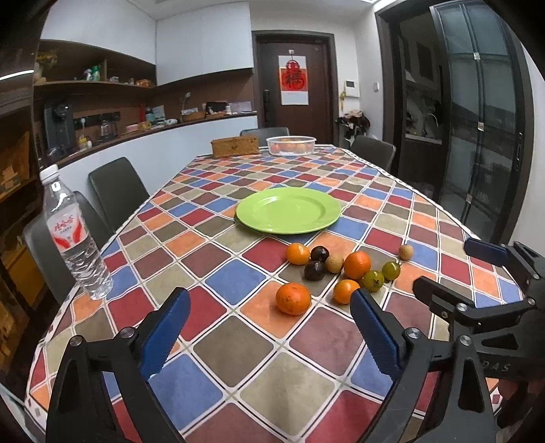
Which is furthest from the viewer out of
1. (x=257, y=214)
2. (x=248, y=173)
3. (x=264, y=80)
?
(x=264, y=80)

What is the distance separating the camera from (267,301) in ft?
0.83

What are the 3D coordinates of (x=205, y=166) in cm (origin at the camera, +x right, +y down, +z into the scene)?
(-30.6, -31.2, 93.2)

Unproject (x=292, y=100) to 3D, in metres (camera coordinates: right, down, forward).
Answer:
(0.266, -1.593, 2.178)

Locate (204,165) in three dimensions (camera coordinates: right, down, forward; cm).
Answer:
(-32.2, -32.8, 96.4)

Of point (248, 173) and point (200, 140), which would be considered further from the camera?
point (200, 140)

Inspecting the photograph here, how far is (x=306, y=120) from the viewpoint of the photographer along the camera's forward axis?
2.32 meters

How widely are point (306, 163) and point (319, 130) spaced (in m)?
1.91

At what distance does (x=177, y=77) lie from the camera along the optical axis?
5.003ft

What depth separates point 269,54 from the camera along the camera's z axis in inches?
72.52

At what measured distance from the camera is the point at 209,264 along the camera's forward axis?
321 millimetres

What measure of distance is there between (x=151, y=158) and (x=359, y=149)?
1.50m

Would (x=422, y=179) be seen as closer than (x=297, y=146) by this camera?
No

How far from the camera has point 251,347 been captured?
198 millimetres

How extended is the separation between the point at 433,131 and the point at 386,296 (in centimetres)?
326.5

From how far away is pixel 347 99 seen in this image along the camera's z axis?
2.02m

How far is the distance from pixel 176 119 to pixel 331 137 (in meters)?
1.86

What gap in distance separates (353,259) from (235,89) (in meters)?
2.35

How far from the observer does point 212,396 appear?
5.82 inches

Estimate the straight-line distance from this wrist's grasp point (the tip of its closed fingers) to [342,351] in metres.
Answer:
0.13

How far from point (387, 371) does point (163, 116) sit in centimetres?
266.9

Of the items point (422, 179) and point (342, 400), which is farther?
point (422, 179)

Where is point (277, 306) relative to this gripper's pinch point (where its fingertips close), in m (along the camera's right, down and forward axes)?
(0.009, 0.050, 0.098)

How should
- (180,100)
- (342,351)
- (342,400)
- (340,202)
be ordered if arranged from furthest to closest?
(180,100) > (340,202) > (342,351) > (342,400)

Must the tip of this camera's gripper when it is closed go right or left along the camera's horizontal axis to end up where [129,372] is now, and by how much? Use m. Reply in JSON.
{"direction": "left", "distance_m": 0.046}

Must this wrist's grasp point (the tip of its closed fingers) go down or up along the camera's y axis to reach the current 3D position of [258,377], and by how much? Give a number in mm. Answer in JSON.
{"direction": "down", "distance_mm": 107}

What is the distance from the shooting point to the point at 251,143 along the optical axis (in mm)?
1048
